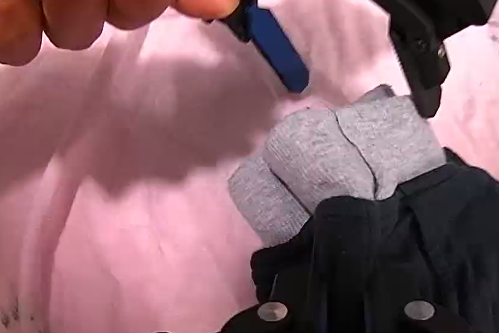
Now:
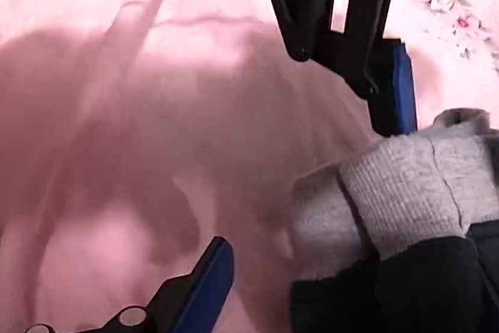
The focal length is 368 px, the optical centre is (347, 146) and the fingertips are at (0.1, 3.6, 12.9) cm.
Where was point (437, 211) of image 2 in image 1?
[334, 174]
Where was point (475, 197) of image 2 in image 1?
[396, 156]
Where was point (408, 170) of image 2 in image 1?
[301, 141]
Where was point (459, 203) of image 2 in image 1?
[374, 163]
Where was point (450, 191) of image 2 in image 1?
[358, 153]
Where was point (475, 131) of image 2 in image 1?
[379, 96]
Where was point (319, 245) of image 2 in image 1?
[265, 217]
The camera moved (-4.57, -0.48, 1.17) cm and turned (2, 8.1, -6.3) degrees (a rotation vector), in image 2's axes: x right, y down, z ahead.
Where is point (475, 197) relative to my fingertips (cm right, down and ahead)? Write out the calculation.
In image 1: (396, 156)
Lens distortion: small
Without the rotation = (396, 156) rotated by (-2, -8.1, 6.3) degrees = (342, 171)
Parallax in x = 342 - 475 = -133 px
Pixels from centre = 342 - 347 = -5 px
Depth = (focal length · move right - pixels from centre · move ahead) / parallax = (368 · (-4.57) - (-5) · 1.17) / (-133) = (-1681.76 - (-5.85)) / (-133) = -1675.91 / (-133) = 12.6 cm
Right of the camera ≈ 4.6 cm
Down from the camera ≈ 1.8 cm
From the fingertips = (right, down, depth) - fingertips = (4.6, 1.8, 12.6) - (0.1, 3.6, 12.9) = (4.5, -1.8, -0.3) cm
Between the fingers? no
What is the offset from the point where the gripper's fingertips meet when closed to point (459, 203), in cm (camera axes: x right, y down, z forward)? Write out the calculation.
In image 1: (374, 163)
Lens distortion: small
Without the rotation = (374, 163) rotated by (-2, -8.1, 6.3) degrees = (319, 176)
Parallax in x = 319 - 459 = -140 px
Pixels from centre = 319 - 347 = -28 px
Depth = (focal length · move right - pixels from centre · move ahead) / parallax = (368 · (-4.57) - (-28) · 1.17) / (-140) = (-1681.76 - (-32.76)) / (-140) = -1649 / (-140) = 11.8 cm
Right of the camera ≈ 3.8 cm
Down from the camera ≈ 1.9 cm
From the fingertips = (right, down, depth) - fingertips = (3.8, 1.9, 11.8) - (0.1, 3.6, 12.9) = (3.7, -1.7, -1.1) cm
Between the fingers? no
